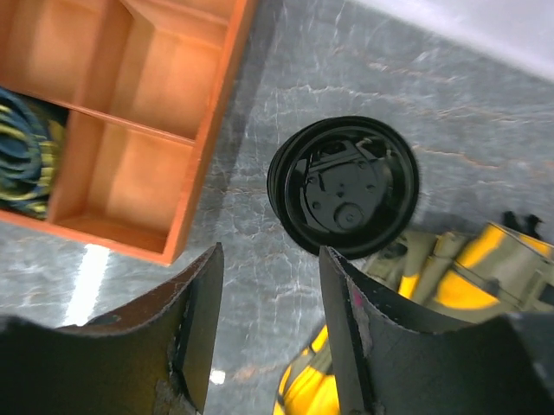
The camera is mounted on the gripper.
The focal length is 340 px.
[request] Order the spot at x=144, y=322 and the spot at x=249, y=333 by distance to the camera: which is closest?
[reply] The spot at x=144, y=322
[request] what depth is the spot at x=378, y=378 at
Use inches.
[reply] ~2.6 inches
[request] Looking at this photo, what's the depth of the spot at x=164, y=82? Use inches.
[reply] ~10.7 inches
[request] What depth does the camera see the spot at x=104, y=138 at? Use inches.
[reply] ~10.7 inches
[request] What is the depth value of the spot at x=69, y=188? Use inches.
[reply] ~9.6 inches
